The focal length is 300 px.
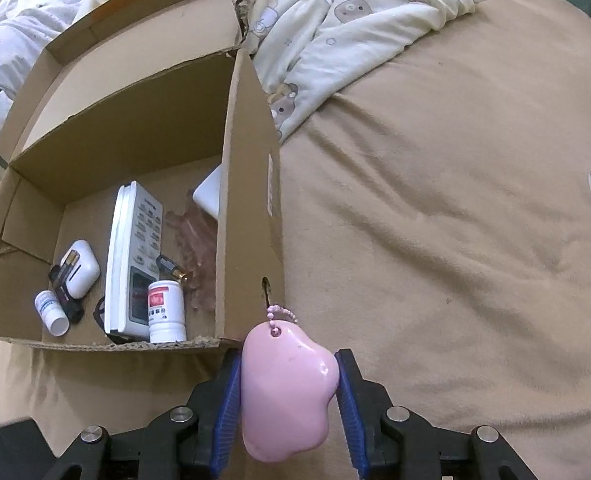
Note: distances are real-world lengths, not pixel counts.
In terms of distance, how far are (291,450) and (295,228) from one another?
15.0cm

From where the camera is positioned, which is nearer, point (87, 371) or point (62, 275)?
point (87, 371)

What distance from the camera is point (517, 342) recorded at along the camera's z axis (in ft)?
0.465

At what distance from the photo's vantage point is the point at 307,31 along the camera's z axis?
0.263 meters

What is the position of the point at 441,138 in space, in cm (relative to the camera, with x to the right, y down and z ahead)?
(11.4, -8.4, 21.2)

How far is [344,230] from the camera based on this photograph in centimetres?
20.4

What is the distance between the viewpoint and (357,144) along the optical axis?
230mm

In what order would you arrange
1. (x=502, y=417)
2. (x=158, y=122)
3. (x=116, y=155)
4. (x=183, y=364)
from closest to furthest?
1. (x=502, y=417)
2. (x=183, y=364)
3. (x=158, y=122)
4. (x=116, y=155)

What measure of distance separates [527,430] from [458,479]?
126mm

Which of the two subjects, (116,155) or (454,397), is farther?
(116,155)

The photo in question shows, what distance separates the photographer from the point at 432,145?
0.694 ft

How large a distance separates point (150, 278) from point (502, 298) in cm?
24.4

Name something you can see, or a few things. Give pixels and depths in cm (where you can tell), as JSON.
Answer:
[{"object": "white remote", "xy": [134, 255], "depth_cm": 19.4}, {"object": "open cardboard box", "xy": [252, 196], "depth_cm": 15.2}, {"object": "rumpled pale bear-print quilt", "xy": [343, 14]}, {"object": "pink cloud-shaped case", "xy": [286, 396], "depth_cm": 9.2}]

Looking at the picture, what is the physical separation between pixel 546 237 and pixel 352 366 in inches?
7.01

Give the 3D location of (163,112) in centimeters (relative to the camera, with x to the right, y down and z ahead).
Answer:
(-10.2, -10.3, 20.8)

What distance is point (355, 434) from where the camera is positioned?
69 mm

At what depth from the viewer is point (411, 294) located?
175mm

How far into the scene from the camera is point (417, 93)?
0.236 meters
